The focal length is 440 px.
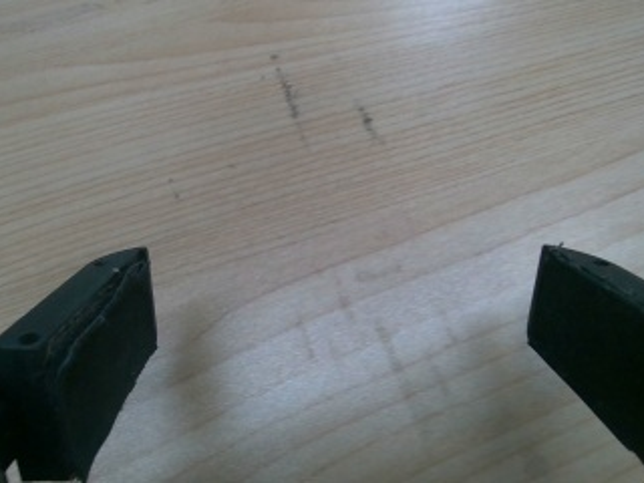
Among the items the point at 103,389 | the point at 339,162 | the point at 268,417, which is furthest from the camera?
the point at 339,162

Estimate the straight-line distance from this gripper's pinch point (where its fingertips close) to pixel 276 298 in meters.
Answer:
0.017

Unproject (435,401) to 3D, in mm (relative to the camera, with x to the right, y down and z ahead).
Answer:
(27, 39, 108)

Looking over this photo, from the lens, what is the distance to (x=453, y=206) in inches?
5.10

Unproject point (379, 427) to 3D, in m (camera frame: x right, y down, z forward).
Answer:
(0.014, 0.045, 0.105)

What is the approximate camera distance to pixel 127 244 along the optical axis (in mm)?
125

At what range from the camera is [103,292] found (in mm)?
72

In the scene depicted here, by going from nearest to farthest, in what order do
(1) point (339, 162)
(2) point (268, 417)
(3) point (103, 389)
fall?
(3) point (103, 389), (2) point (268, 417), (1) point (339, 162)

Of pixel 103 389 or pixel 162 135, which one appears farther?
pixel 162 135

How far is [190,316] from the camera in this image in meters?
0.116

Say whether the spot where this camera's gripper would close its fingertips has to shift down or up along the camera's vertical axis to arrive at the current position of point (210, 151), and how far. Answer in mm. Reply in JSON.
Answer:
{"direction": "up", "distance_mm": 36}

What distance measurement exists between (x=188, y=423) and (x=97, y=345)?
4.6cm

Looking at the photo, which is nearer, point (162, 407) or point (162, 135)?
point (162, 407)

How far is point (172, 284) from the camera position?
12.0 centimetres

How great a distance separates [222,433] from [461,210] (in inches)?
3.49

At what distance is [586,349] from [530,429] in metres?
0.034

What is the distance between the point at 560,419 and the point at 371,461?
0.151 feet

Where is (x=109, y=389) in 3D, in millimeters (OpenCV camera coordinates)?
(-36, 25, 72)

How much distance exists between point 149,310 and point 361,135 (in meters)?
0.085

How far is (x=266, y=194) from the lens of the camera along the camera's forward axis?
131 mm

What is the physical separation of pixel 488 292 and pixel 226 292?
70 mm

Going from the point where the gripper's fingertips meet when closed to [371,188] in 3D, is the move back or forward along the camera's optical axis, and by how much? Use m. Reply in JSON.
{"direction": "forward", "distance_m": 0.018}

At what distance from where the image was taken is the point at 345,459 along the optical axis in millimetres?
102

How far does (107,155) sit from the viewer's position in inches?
5.41

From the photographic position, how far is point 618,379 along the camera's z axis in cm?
7.6

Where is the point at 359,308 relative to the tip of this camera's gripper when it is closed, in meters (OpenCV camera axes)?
(0.008, 0.010, 0.003)

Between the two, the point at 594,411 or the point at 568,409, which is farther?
the point at 568,409
